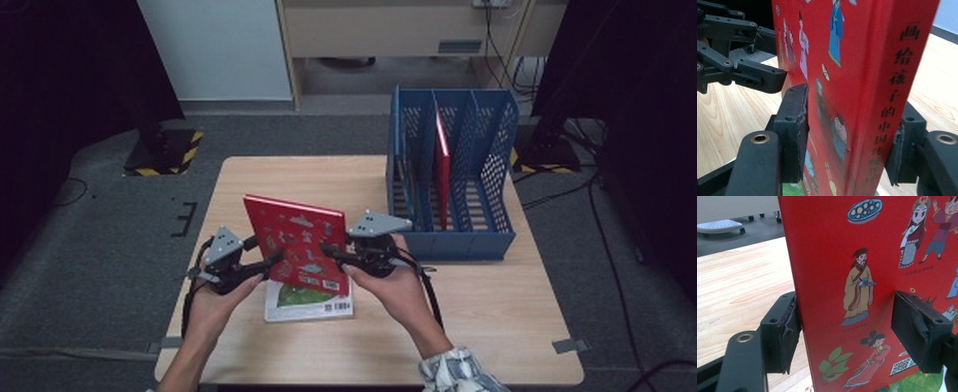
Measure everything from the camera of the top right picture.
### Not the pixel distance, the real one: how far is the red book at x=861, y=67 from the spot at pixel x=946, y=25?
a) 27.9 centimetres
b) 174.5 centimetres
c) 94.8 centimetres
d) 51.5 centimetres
b

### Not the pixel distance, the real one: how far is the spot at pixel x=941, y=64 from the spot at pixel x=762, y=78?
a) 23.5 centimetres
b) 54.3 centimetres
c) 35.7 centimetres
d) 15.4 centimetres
c

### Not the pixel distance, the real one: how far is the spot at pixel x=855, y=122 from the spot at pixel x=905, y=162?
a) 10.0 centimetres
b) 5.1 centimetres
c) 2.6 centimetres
c

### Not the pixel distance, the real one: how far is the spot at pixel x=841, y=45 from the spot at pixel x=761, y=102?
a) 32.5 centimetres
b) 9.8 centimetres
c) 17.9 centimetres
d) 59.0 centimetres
a

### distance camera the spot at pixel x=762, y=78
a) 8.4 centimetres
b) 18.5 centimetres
b

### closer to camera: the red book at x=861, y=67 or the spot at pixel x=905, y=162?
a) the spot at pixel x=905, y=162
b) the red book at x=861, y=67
b

